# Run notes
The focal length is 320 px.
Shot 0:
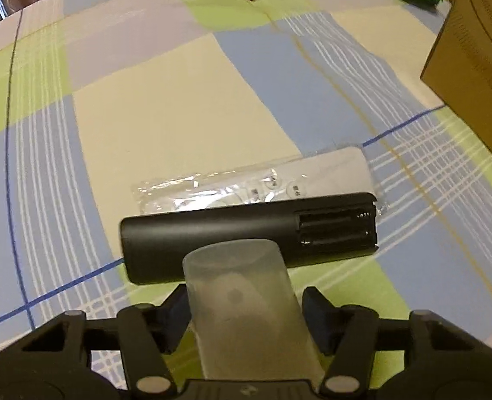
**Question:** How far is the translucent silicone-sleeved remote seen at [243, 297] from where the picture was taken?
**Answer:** ~13.0 cm

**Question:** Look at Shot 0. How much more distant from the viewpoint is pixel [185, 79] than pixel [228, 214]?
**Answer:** ~8.4 cm

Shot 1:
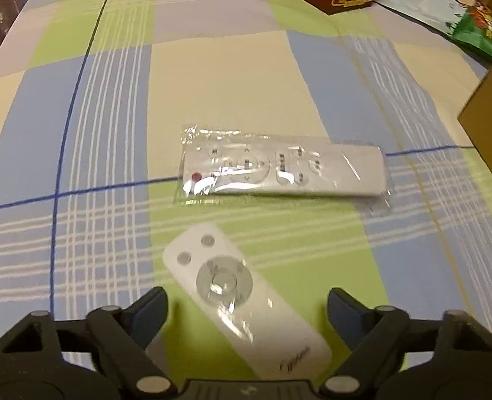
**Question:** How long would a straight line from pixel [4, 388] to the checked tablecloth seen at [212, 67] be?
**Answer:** ~29.4 cm

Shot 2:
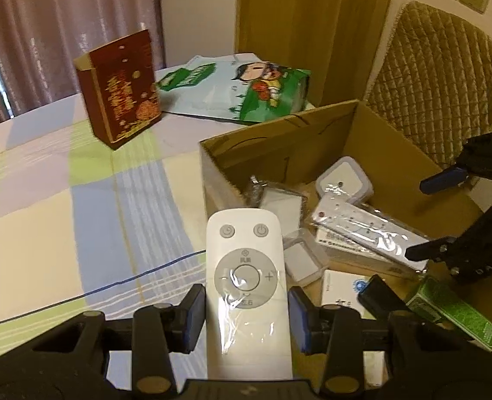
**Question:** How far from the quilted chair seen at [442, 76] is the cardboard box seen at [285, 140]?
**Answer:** ~60.7 cm

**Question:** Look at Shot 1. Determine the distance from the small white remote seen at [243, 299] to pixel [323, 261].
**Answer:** ~6.3 cm

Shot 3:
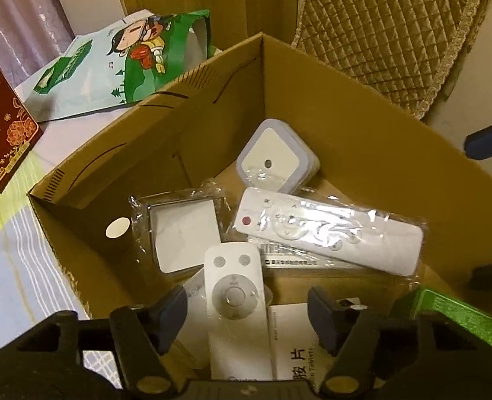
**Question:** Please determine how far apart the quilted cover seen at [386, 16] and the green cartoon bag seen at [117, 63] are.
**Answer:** ~55.0 cm

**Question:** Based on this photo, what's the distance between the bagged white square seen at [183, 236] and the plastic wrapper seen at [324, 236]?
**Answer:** ~11.1 cm

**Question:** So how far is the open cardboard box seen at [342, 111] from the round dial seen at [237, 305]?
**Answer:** ~16.0 cm

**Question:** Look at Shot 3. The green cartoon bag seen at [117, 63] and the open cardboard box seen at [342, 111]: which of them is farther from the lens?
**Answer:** the green cartoon bag

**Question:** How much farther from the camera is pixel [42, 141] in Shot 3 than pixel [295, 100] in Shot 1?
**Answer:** 9.6 cm

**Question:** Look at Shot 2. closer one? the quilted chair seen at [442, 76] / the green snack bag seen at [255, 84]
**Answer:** the green snack bag

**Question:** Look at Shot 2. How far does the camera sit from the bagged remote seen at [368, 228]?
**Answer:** ~34.9 cm

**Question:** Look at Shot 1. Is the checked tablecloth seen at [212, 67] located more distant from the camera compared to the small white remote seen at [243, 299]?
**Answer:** yes

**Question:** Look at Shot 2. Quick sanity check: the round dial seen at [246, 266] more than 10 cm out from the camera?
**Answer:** yes

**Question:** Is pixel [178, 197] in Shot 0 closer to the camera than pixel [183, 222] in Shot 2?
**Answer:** yes

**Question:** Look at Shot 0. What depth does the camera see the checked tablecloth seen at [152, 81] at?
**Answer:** ~25.9 cm

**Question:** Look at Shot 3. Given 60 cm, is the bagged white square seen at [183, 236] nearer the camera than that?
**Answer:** yes

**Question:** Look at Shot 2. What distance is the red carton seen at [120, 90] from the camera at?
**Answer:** ~42.8 cm

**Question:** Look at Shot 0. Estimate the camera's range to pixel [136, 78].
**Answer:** ~26.1 cm

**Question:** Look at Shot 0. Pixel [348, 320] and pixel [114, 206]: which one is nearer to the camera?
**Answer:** pixel [348, 320]

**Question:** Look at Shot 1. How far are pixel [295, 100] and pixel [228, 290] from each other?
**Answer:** ~17.9 cm

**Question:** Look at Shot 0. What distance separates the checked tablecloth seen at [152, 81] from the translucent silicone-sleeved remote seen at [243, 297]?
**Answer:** ~20.9 cm

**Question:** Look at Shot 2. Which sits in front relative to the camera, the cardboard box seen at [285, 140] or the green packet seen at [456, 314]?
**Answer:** the green packet

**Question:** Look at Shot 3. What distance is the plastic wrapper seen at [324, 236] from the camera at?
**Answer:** ~23.5 cm

